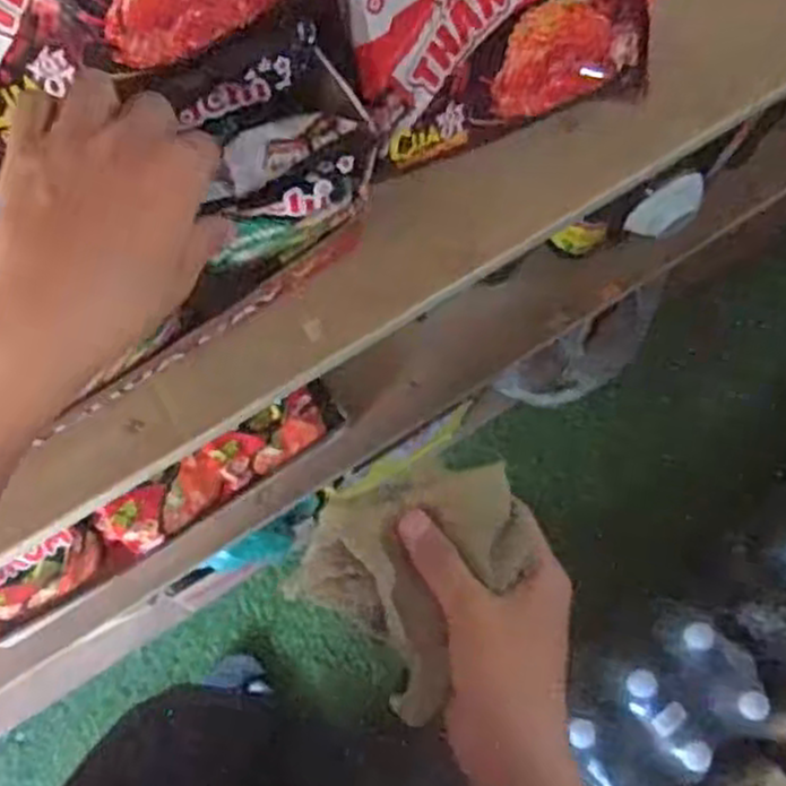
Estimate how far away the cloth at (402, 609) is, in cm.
43.8
